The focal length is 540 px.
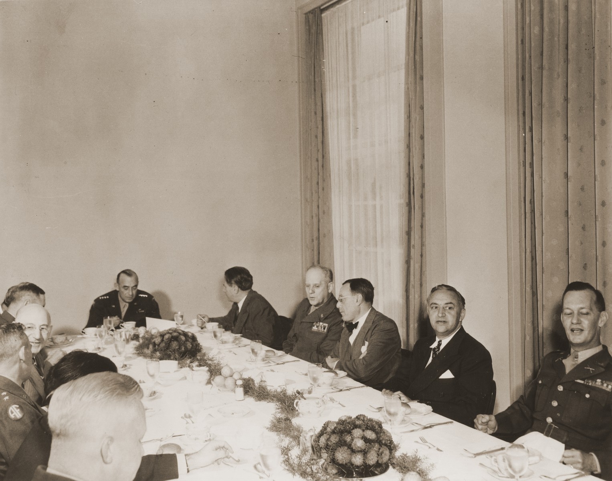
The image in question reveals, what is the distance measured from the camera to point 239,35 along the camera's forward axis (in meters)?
6.45

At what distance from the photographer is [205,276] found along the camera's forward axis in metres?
6.28

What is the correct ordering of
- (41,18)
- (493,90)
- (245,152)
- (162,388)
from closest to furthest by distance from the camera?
(162,388)
(493,90)
(41,18)
(245,152)

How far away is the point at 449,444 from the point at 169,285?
14.7ft

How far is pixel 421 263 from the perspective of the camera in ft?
15.9

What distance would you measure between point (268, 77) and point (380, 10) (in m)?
1.73

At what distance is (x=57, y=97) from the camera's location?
544cm

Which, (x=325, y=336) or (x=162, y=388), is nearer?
(x=162, y=388)

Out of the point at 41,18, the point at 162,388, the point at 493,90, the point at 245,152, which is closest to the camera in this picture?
the point at 162,388

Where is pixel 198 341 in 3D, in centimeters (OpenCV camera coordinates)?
(-78, 73, 393)

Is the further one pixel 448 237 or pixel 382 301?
pixel 382 301

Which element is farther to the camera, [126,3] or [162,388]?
[126,3]

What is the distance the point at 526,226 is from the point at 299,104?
3707 millimetres

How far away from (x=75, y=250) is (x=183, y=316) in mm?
1368

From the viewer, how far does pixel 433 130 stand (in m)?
4.70

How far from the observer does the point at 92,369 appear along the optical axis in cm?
237

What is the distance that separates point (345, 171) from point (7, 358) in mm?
4415

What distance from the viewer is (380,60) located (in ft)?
17.9

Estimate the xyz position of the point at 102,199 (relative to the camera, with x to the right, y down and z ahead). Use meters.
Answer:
(-2.13, -0.43, 5.68)

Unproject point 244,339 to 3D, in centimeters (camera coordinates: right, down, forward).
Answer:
(-49, 78, 431)

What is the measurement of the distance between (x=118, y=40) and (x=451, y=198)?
3.83 metres

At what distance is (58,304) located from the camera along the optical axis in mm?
5473

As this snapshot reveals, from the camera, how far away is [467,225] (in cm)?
446
